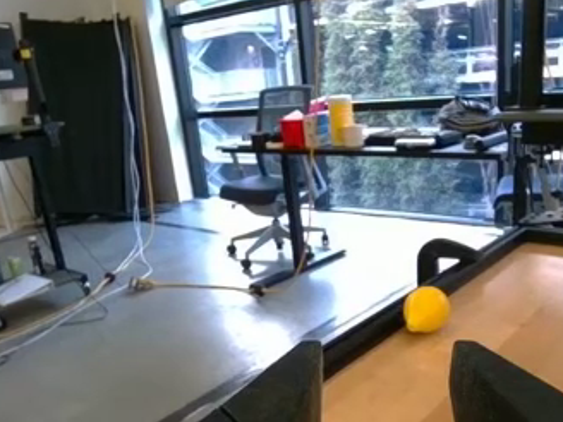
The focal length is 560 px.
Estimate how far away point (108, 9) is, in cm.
404.9
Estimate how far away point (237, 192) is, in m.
2.967
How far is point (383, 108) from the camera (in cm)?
358.5
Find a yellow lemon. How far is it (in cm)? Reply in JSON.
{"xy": [428, 301], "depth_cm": 52.4}
